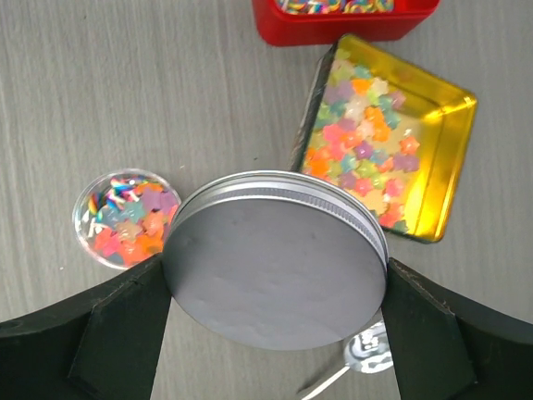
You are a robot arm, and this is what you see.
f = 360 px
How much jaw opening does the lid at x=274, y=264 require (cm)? 7.7 centimeters.
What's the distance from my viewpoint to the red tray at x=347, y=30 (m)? 0.368 meters.
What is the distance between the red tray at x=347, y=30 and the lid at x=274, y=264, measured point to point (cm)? 33.0 centimeters.
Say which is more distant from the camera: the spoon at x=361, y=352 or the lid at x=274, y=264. The spoon.
